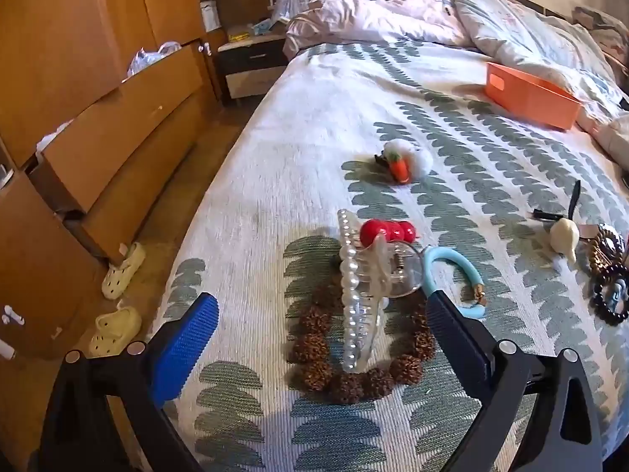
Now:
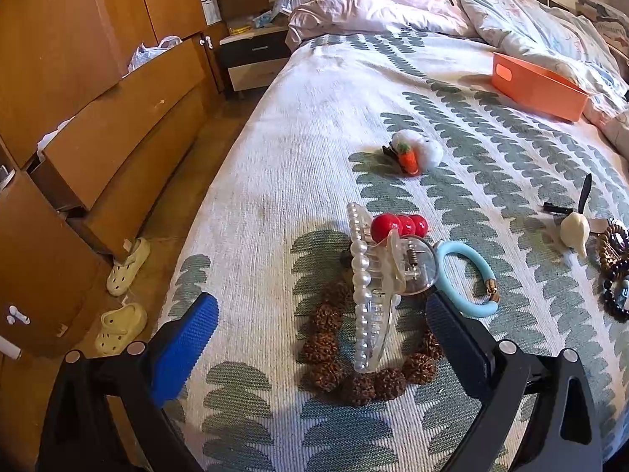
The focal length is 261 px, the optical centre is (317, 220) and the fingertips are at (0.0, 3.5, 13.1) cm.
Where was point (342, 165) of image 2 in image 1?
[335, 173]
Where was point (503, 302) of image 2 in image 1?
[491, 306]
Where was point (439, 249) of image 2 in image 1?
[427, 254]
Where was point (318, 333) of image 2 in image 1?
[308, 333]
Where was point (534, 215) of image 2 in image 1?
[524, 222]
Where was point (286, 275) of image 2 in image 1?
[279, 278]
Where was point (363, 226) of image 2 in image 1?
[352, 232]
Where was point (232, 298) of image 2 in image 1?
[226, 300]
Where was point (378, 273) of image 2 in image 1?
[366, 277]
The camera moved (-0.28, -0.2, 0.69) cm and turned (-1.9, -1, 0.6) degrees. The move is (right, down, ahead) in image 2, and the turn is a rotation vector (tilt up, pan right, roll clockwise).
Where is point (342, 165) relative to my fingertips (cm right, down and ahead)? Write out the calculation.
Match in image 1: (335, 173)
Lens distortion: small
With the camera's turn undone = (335, 173) rotated by (1.9, 1, -0.6) degrees = (339, 164)
Disparity in x = 339 - 342 = -3 px, too small to triangulate
Depth by eye ≈ 24.8 cm
Right of the camera ≈ 2.5 cm
Down from the camera ≈ -5.4 cm
From the fingertips = (right, down, depth) - fingertips = (2.5, -5.4, 24.8) - (0.0, 3.5, 13.1) = (2.5, -8.9, 11.7) cm
Would the fingertips close on that exact spot? no
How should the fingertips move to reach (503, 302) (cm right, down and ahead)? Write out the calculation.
Match in image 1: (491, 306)
Lens distortion: too large to triangulate
Depth by eye ≈ 14.5 cm
Right of the camera ≈ 13.3 cm
Down from the camera ≈ 5.8 cm
From the fingertips = (right, down, depth) - fingertips = (13.3, 5.8, 14.5) - (0.0, 3.5, 13.1) = (13.3, 2.3, 1.4) cm
Would the fingertips close on that exact spot? no
